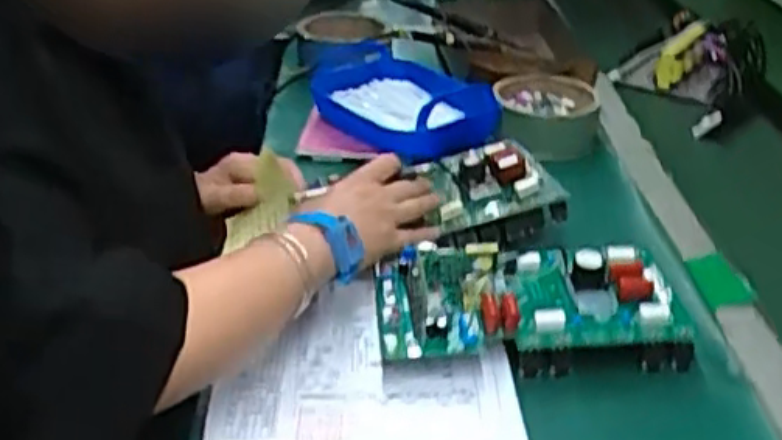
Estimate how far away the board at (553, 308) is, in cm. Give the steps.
Endpoints: (377, 308), (684, 311)
Physical size ≈ 23.6 cm
Apparent size = √((684 - 377)² + (311 - 308)²) = 307 px
Focal length ≈ 910 px
Depth = focal length × physical size / apparent size = 910 × 23.6 / 307 = 70.0 cm
